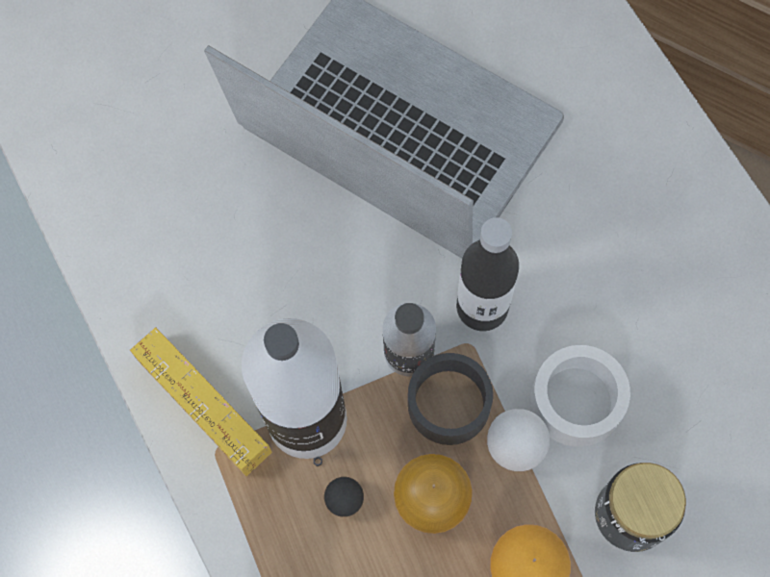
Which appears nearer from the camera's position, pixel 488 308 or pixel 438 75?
pixel 488 308

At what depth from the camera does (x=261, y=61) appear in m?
1.530

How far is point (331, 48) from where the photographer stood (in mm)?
1520

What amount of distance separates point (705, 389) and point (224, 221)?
1.908 feet

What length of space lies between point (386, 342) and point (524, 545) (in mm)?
253

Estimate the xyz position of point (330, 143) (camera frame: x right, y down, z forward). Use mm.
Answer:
(-58, -155, 1332)

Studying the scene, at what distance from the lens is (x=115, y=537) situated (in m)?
1.949

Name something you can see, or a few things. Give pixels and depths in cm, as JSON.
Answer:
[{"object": "ball", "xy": [518, 439], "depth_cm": 130.5}, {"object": "jar", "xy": [640, 507], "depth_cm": 124.9}]

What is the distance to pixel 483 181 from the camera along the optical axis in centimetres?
145.9

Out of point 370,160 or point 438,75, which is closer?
point 370,160

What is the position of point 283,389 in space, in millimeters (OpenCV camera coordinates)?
(-92, 92, 1131)

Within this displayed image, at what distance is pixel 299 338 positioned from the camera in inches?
44.03

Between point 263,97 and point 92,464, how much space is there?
884mm

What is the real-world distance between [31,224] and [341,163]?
92.5cm

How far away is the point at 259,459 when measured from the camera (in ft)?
4.427

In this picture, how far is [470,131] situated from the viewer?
4.861ft

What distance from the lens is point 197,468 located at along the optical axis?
1.368 m

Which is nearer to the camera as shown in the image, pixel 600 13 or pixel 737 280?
pixel 737 280
